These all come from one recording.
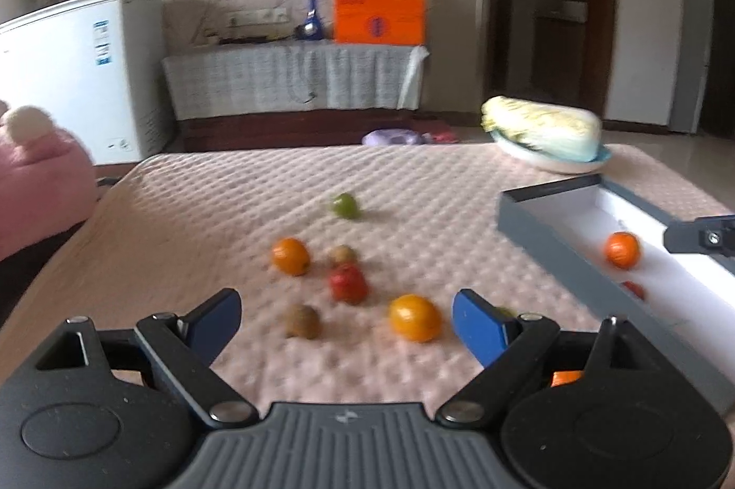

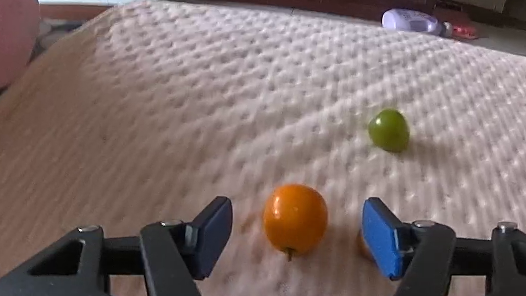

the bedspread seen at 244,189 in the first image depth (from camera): 47.5 centimetres
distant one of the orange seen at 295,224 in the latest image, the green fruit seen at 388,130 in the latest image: the green fruit
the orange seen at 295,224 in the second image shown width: 3.1 centimetres
